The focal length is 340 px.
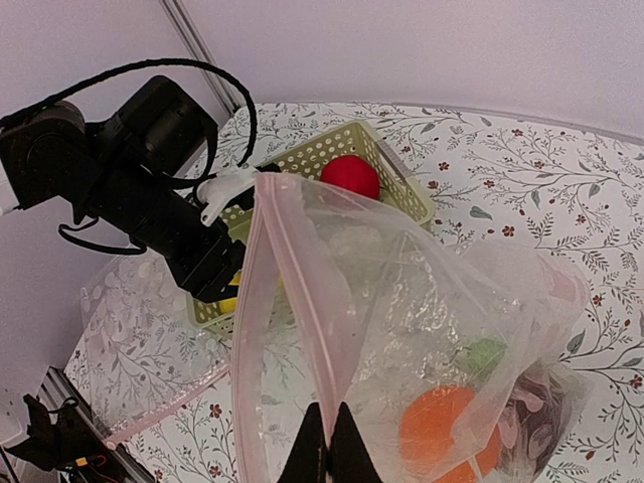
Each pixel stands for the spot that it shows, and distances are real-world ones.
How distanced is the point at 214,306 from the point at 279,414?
0.497 ft

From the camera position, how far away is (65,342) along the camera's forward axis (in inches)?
21.08

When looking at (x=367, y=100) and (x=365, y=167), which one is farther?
(x=367, y=100)

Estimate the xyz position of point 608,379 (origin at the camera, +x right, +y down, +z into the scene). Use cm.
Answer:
(29.9, 14.7, 25.2)

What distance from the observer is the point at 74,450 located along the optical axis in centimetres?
34.1

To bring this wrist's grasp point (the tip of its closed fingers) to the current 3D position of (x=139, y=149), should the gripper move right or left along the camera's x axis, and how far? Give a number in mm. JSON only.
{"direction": "left", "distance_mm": 141}

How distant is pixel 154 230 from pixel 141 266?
1.096 ft

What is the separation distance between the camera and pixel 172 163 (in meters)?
0.245

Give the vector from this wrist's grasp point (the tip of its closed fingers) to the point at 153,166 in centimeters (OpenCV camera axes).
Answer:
(-13.4, -10.9, 14.8)

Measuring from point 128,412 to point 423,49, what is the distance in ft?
2.400

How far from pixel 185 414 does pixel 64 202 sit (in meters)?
0.434

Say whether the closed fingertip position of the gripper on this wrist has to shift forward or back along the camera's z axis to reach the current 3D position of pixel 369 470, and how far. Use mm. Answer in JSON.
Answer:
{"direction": "back", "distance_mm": 34}

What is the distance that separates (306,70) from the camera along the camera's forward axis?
0.636 metres

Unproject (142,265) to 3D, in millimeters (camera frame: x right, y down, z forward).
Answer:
(-319, 45, 548)

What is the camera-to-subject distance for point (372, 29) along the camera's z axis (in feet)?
1.641

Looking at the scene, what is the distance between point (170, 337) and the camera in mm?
453

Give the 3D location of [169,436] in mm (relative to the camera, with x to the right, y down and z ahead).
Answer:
(-201, 257, 367)

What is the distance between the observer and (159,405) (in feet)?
1.301

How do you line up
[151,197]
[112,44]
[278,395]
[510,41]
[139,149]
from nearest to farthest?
[139,149] → [151,197] → [278,395] → [510,41] → [112,44]

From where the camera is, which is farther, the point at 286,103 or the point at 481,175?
the point at 286,103

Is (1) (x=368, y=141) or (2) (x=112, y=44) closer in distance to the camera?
(1) (x=368, y=141)

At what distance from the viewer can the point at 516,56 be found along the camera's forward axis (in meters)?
0.425

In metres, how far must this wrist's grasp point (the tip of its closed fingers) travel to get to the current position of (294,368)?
0.299

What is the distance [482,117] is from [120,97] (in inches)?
26.48

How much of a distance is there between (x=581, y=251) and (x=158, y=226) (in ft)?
1.513

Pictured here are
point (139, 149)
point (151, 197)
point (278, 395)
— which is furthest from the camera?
point (278, 395)

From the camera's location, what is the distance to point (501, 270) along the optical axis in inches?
13.71
